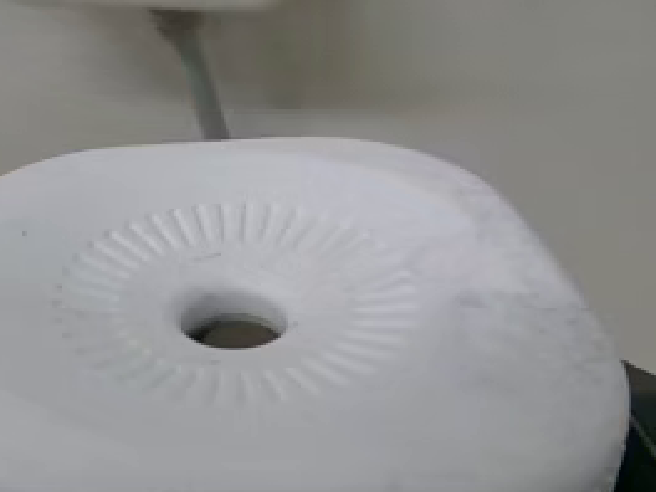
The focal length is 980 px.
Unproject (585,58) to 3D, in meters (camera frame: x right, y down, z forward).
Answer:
(0.052, -0.039, 0.215)

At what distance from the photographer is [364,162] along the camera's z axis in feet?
0.337

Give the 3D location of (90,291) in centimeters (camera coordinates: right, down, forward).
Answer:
(-2.1, 0.4, 8.2)

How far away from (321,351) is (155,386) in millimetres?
14

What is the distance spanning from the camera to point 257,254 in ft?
0.296

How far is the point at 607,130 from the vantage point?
0.745 ft

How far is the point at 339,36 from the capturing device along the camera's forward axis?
22.9cm

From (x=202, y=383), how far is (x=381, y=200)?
3.3 cm

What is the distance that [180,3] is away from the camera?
0.665 feet

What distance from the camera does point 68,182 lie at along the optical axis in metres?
0.097

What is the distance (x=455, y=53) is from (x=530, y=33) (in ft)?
0.056

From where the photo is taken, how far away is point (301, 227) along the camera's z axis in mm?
94

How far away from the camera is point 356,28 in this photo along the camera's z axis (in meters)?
0.227

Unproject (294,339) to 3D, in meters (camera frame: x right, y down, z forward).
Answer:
(-0.003, 0.007, 0.078)

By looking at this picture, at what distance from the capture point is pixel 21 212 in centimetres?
9.1
